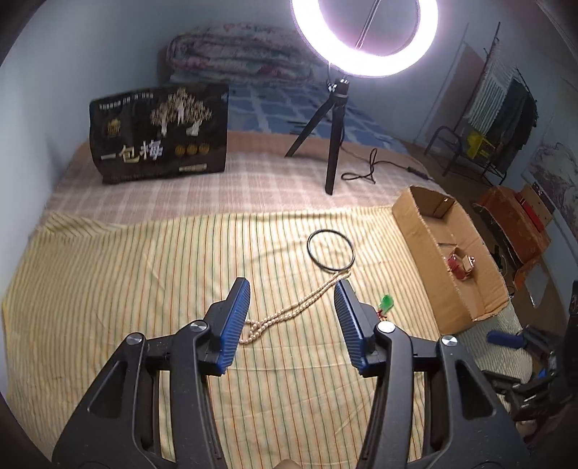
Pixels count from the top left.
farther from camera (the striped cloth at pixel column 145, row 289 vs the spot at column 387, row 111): the spot at column 387, row 111
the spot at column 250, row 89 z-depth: 81.0 centimetres
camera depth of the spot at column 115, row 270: 19.9 centimetres
